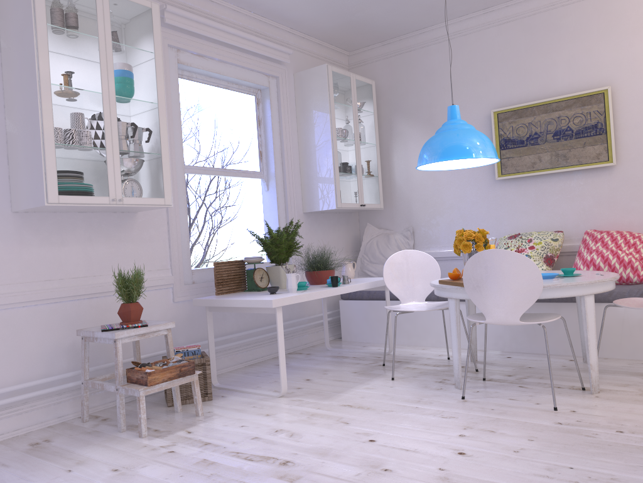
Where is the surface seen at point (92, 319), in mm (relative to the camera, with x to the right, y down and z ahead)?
(-1444, 493, 3513)

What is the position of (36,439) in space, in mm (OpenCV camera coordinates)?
(-1518, 1053, 2961)

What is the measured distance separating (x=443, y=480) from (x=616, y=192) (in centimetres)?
330

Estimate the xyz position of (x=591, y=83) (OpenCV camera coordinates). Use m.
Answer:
(2.22, -1.29, 4.56)

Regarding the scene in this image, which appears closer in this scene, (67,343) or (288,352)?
(67,343)

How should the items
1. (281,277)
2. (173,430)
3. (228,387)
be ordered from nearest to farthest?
(173,430), (228,387), (281,277)

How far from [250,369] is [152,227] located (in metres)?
1.32

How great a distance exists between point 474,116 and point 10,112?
380 centimetres

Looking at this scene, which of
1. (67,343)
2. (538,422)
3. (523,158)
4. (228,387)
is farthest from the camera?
(523,158)

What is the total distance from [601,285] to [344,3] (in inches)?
120

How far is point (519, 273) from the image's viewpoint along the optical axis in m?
2.93

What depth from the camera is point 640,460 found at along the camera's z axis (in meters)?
2.19

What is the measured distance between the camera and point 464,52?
521 centimetres

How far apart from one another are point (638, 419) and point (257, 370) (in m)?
2.59

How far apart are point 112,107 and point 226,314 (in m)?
1.84

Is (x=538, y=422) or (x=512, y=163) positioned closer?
(x=538, y=422)

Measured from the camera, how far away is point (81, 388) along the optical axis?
10.6 ft

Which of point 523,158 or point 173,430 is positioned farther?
point 523,158

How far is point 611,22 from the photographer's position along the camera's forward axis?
446 cm

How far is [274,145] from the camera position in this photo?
5034 mm

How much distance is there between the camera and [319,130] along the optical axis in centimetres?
509

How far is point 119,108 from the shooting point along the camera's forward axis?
3.30 meters

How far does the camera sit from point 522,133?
4.85m
